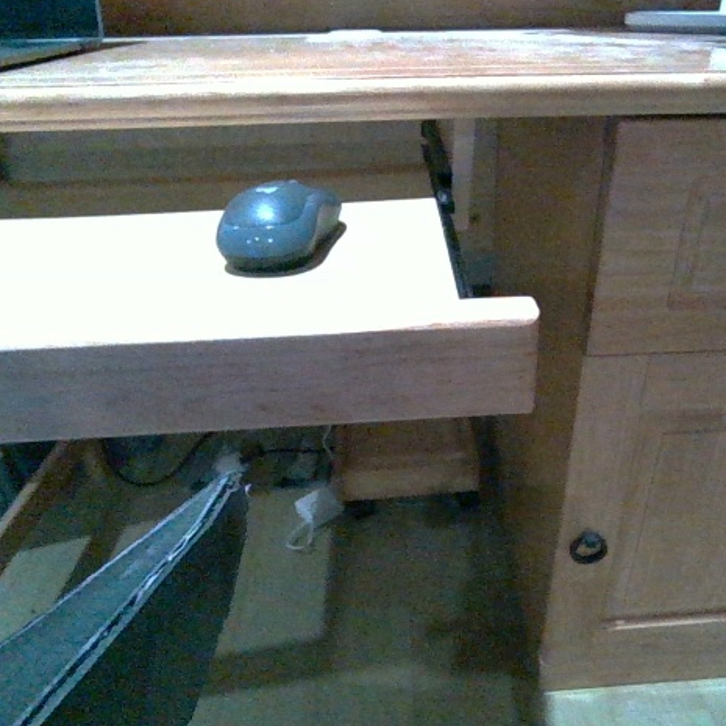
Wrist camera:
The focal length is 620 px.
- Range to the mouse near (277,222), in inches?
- 12.9 inches
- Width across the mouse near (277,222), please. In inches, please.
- 2.7 inches
